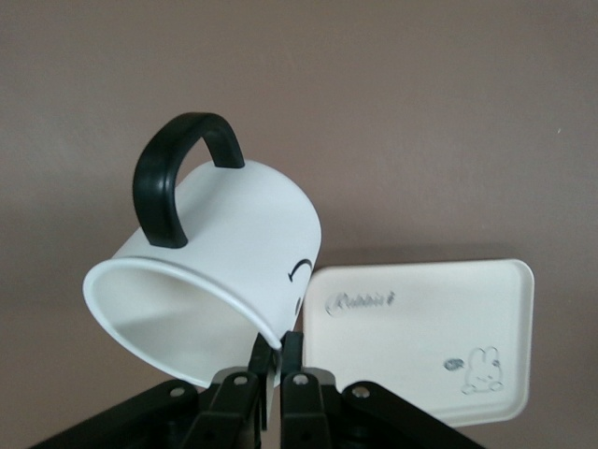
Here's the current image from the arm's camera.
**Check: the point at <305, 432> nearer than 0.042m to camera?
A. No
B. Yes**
A

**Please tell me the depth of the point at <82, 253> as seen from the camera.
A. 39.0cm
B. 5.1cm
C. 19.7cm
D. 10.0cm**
A

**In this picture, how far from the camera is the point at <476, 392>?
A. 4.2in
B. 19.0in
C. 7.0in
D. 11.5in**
B

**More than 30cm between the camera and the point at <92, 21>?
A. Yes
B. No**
A

